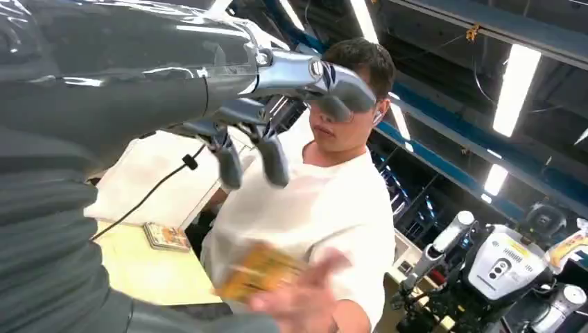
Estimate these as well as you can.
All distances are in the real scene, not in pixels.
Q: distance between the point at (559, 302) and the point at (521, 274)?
18.6 centimeters
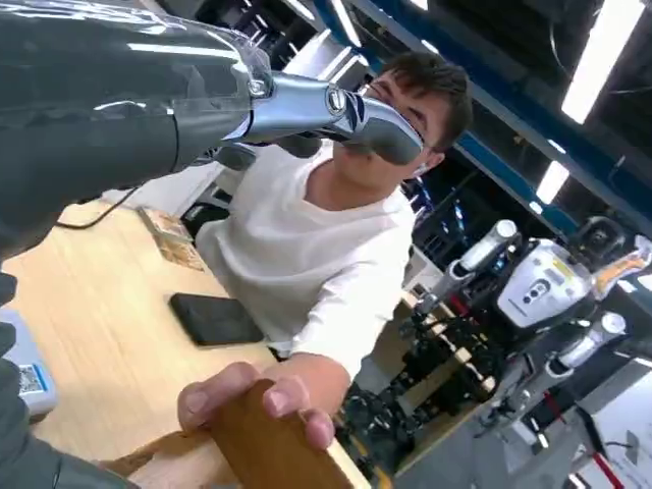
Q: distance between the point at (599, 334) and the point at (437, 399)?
76.7 centimeters
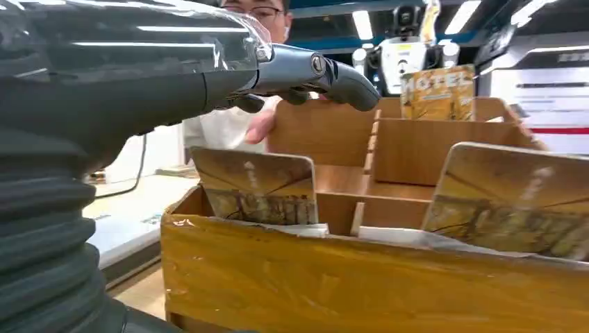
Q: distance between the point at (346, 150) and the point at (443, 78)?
9.1 centimeters
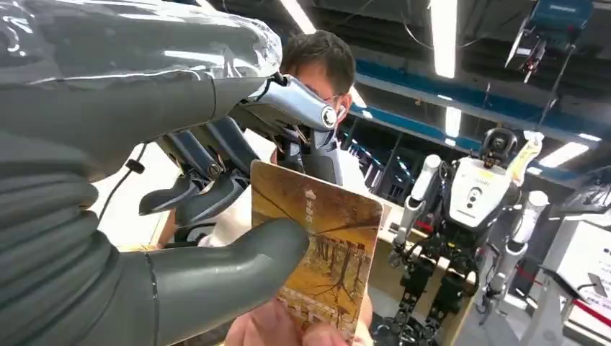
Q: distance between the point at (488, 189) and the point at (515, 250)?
34.2 centimeters
